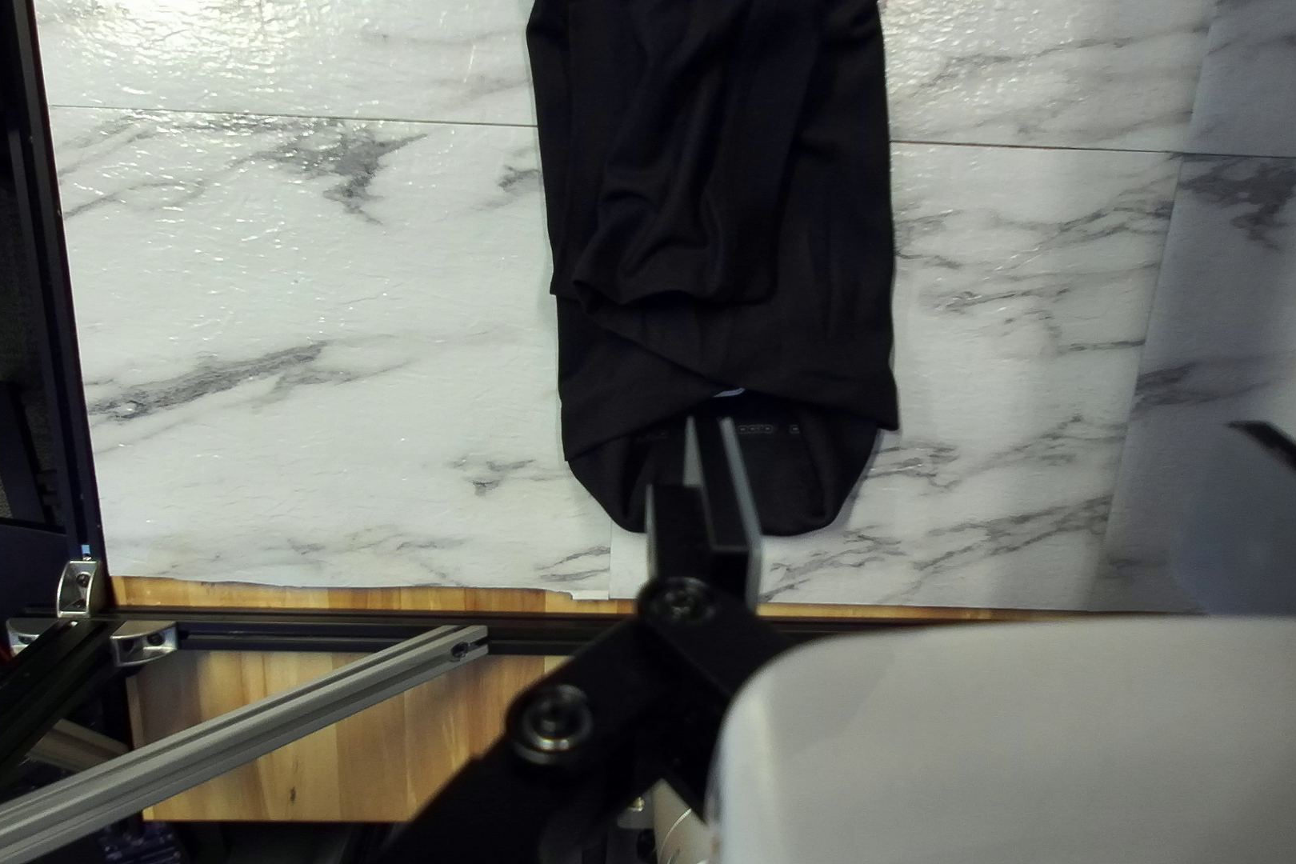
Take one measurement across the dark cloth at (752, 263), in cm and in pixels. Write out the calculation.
Real size ≈ 18.6 cm
Edges: (554, 271), (892, 258)
Apparent size = √((892 − 554)² + (271 − 258)²) = 338 px
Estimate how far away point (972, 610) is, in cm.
53.6
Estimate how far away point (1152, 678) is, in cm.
7.4
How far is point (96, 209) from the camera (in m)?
0.458
